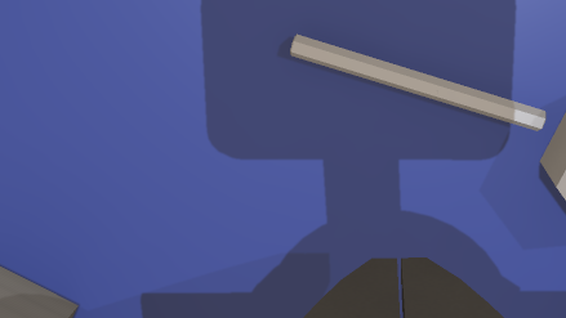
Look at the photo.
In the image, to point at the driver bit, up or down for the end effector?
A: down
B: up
B: up

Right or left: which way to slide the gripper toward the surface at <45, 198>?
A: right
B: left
B: left

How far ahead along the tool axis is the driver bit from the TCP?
20 millimetres.

